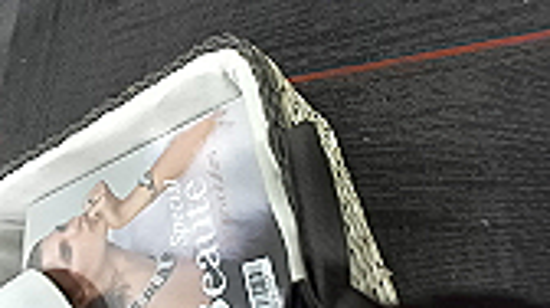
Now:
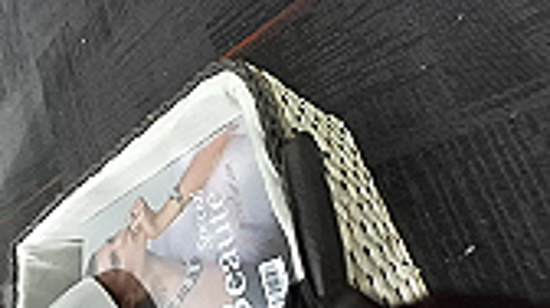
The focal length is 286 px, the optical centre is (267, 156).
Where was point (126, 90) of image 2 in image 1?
[108, 70]
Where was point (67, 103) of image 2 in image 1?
[35, 52]
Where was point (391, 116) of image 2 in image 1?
[422, 259]
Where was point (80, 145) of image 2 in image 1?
[29, 107]
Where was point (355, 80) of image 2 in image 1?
[391, 192]
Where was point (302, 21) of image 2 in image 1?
[350, 90]
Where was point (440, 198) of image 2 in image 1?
out of view
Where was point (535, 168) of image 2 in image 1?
out of view
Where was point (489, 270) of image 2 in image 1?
out of view
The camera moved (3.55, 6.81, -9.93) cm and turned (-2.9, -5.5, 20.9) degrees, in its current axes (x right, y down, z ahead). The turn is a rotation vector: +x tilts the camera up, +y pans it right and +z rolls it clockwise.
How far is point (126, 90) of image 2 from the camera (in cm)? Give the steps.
In image 1: (108, 70)
Lens distortion: small
Without the rotation = (108, 70) rotated by (2.9, 5.5, -20.9) degrees = (119, 115)
Disparity in y = 115 - 90 = 25 px
Pixels from centre = 115 - 156 = -41 px
Depth = (focal length · move down - pixels from centre · move ahead) / disparity = (286 · 6.81 - (-41) · (-9.93)) / 25 = (1947.66 - 407.13) / 25 = 1540.53 / 25 = 61.6 cm
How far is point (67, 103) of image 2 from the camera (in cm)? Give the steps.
In image 1: (35, 52)
Lens distortion: small
Without the rotation = (35, 52) rotated by (2.9, 5.5, -20.9) degrees = (52, 124)
Disparity in y = 124 - 103 = 21 px
Pixels from centre = 124 - 156 = -32 px
Depth = (focal length · move down - pixels from centre · move ahead) / disparity = (286 · 6.81 - (-32) · (-9.93)) / 21 = (1947.66 - 317.76) / 21 = 1629.9 / 21 = 77.6 cm
